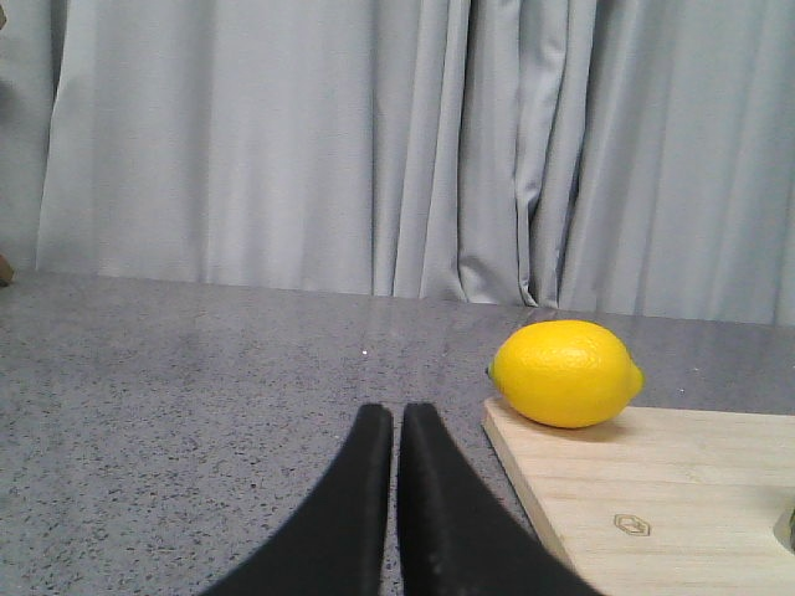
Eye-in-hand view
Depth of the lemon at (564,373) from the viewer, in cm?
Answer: 35.6 centimetres
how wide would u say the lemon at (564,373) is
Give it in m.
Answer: 0.072 metres
